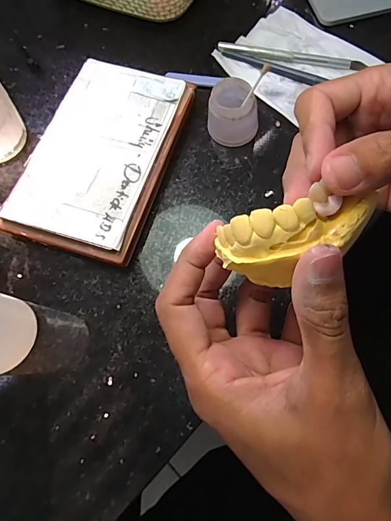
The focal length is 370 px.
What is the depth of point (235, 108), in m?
0.264
